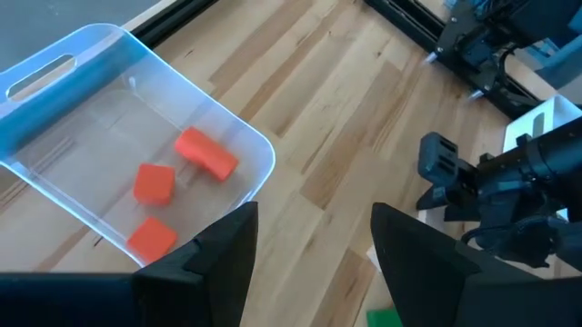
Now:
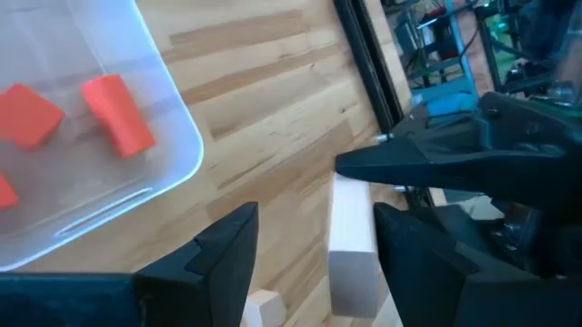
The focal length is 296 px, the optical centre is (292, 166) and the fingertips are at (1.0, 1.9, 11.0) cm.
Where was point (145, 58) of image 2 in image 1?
[202, 105]
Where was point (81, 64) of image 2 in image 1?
[165, 132]
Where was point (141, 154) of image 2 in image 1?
[233, 174]
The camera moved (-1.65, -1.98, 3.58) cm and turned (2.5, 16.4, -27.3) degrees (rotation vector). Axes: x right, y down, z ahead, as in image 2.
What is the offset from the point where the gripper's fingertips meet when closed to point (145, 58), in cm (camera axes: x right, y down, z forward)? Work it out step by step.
In image 1: (202, 105)
Lens distortion: small
With the camera's turn undone = (202, 105) rotated by (-2.5, -16.4, 27.3) degrees = (145, 52)
Parallax in y = 52 − 58 = -6 px, too small to triangulate
Estimated depth ≈ 27.4 cm
Right of the camera ≈ -13.8 cm
Down from the camera ≈ -10.1 cm
Offset = (right, down, depth) − fingertips = (-13.8, -10.1, 27.4) − (1.0, 1.9, 11.0) = (-14.8, -12.0, 16.4) cm
Would closing now pinch that exact spot? no
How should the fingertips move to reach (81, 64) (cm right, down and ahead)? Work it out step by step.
In image 1: (165, 132)
Lens distortion: small
With the camera's turn undone = (165, 132) rotated by (-2.5, -16.4, 27.3) degrees = (87, 55)
Parallax in y = 55 − 64 = -9 px, too small to triangulate
Estimated depth ≈ 23.7 cm
Right of the camera ≈ -17.2 cm
Down from the camera ≈ -8.3 cm
Offset = (right, down, depth) − fingertips = (-17.2, -8.3, 23.7) − (1.0, 1.9, 11.0) = (-18.2, -10.2, 12.7) cm
Would closing now pinch that exact spot? no
